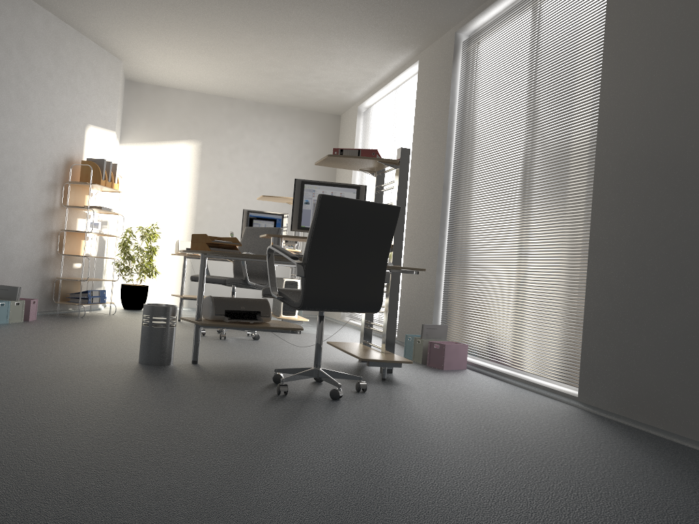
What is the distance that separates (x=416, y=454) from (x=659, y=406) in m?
1.43

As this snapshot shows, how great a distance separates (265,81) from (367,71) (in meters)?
1.43

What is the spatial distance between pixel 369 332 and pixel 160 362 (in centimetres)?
159

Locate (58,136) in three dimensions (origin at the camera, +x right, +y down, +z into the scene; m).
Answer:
(-2.99, -1.29, 6.22)

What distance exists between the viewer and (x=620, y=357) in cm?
323

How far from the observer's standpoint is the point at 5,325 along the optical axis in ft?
16.6

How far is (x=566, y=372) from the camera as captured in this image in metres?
3.75

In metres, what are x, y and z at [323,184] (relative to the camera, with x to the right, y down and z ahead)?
(-0.18, -0.55, 4.32)

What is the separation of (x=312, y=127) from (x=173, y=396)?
6440 mm

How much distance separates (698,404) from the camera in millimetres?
2753

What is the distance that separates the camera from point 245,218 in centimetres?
693

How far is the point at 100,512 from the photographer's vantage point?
1543 mm

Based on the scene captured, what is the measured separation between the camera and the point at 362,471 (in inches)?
80.1

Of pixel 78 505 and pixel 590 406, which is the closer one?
pixel 78 505

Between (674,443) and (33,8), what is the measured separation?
6253 mm

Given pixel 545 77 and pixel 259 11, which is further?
pixel 259 11

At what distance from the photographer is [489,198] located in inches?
189

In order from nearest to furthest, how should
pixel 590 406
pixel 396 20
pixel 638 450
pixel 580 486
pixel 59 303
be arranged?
pixel 580 486, pixel 638 450, pixel 590 406, pixel 396 20, pixel 59 303

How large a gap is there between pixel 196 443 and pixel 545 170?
299 centimetres

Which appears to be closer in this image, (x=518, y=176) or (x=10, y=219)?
(x=518, y=176)

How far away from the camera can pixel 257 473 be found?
1925 millimetres

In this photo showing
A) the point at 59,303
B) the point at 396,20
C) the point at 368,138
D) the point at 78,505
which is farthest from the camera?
the point at 368,138

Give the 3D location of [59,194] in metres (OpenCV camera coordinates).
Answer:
(-3.02, -0.70, 6.31)
